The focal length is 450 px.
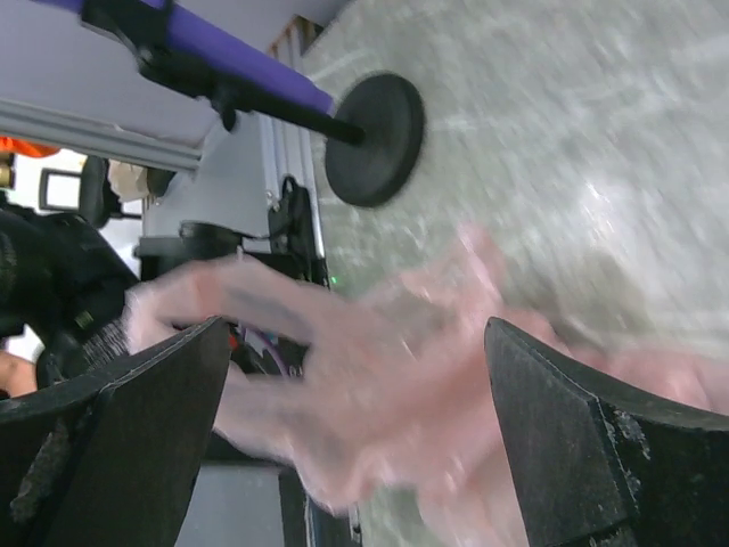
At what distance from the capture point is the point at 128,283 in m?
0.24

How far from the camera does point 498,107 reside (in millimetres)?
300

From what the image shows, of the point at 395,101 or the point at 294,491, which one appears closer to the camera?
the point at 395,101

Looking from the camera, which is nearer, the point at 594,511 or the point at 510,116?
the point at 594,511

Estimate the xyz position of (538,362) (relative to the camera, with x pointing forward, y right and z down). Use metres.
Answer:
(0.103, 0.038, 0.021)

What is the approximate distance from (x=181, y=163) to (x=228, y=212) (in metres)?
0.16

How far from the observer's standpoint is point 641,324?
0.23 m

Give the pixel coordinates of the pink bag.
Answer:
(376, 388)

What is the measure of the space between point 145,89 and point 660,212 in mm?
590

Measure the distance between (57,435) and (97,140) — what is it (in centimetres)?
67.0

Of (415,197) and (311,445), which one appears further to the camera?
(415,197)

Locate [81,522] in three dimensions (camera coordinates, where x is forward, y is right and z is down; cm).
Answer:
(7.6, -5.0, 4.3)

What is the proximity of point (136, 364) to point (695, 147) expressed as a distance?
252 mm

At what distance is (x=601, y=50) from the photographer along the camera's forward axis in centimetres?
25.1

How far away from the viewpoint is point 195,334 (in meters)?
0.12

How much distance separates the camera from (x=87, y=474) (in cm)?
7.6

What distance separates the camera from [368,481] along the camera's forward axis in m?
0.22

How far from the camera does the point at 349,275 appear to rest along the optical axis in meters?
0.41
